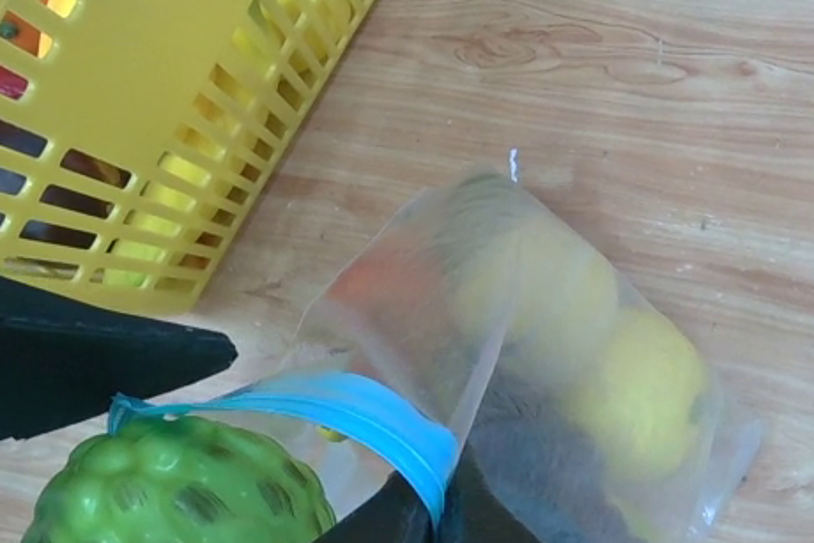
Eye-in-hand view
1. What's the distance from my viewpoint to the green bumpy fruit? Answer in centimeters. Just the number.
15.7
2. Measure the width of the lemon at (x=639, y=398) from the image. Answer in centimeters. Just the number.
6.4
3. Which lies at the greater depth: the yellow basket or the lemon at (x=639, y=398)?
lemon
